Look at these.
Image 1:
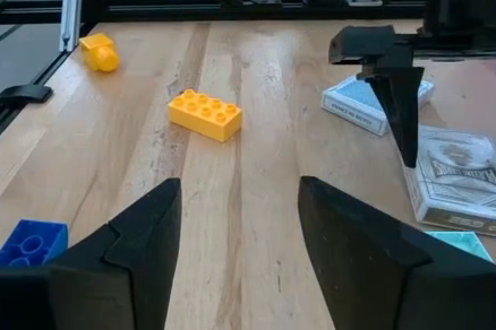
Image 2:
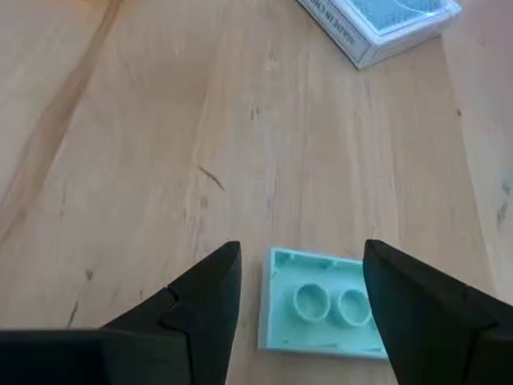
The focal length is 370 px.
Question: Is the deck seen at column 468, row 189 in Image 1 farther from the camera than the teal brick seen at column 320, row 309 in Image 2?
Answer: yep

